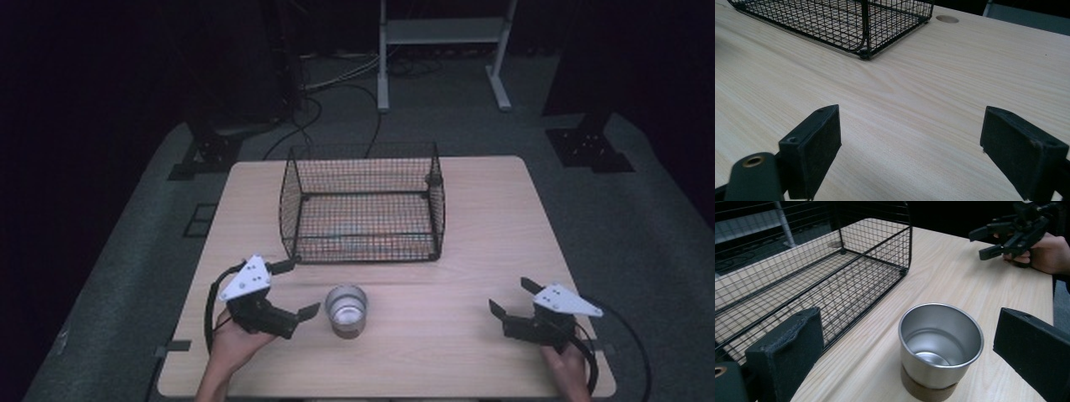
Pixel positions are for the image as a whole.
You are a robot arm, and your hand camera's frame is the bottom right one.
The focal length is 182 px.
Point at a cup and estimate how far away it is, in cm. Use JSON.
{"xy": [940, 349], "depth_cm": 23.6}
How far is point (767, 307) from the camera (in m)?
0.321
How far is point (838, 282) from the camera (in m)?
0.369
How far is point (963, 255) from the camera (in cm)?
47.1
